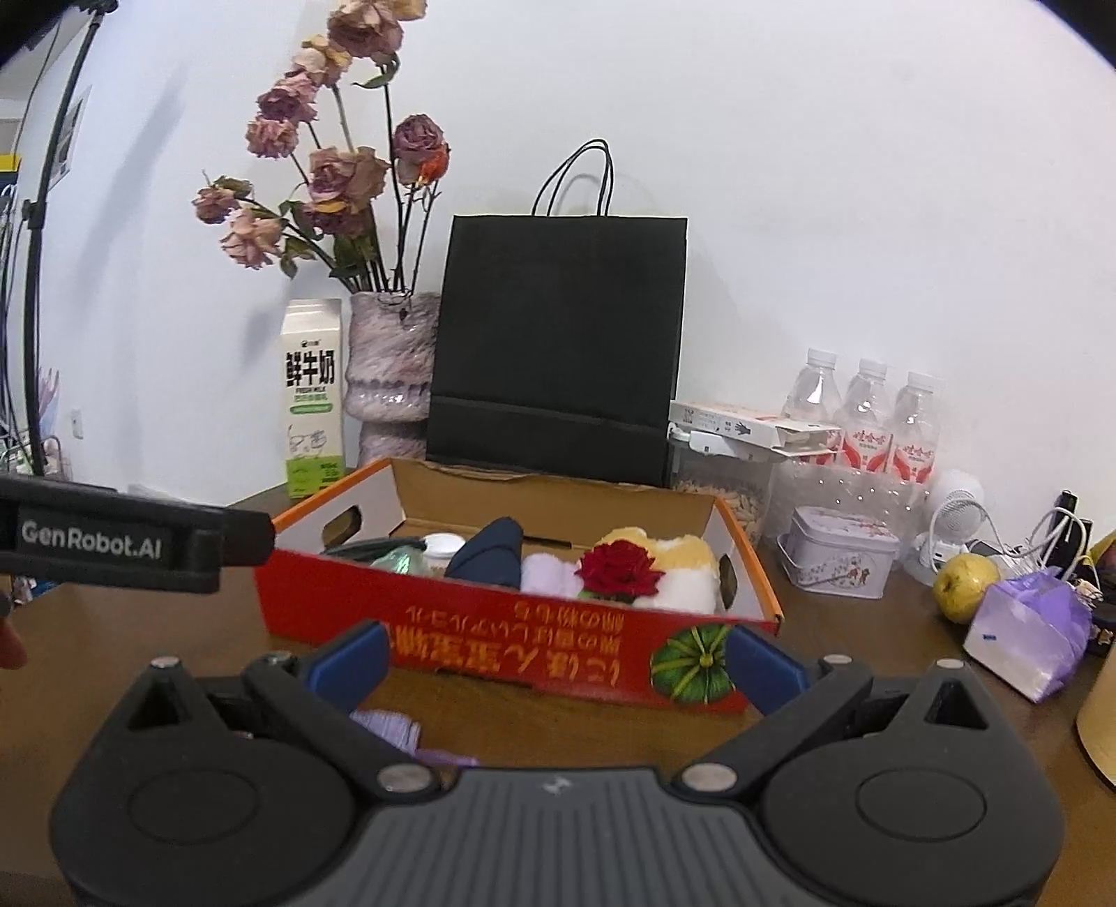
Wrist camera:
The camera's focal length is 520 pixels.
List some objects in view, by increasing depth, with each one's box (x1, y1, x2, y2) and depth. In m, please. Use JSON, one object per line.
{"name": "red cardboard box", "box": [255, 460, 783, 712], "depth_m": 0.274}
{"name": "red flower", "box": [576, 540, 663, 604], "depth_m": 0.324}
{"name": "yellow pear", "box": [933, 553, 1001, 625], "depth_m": 0.366}
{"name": "dried rose", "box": [309, 147, 390, 213], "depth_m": 0.394}
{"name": "dried rose", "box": [246, 117, 299, 158], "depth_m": 0.414}
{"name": "dried rose", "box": [221, 204, 284, 270], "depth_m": 0.423}
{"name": "white tin box", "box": [778, 507, 901, 599], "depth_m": 0.433}
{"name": "plastic water bottle", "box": [888, 372, 941, 484], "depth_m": 0.460}
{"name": "dried rose", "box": [193, 186, 238, 225], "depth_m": 0.464}
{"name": "clear plastic container", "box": [670, 428, 775, 544], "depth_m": 0.479}
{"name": "black paper bag", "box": [428, 216, 687, 485], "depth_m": 0.485}
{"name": "plastic water bottle", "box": [836, 359, 892, 472], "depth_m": 0.486}
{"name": "plastic water bottle", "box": [782, 348, 842, 463], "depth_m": 0.491}
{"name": "milk carton", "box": [282, 299, 345, 498], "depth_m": 0.512}
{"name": "marbled flower vase", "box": [345, 292, 440, 465], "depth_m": 0.518}

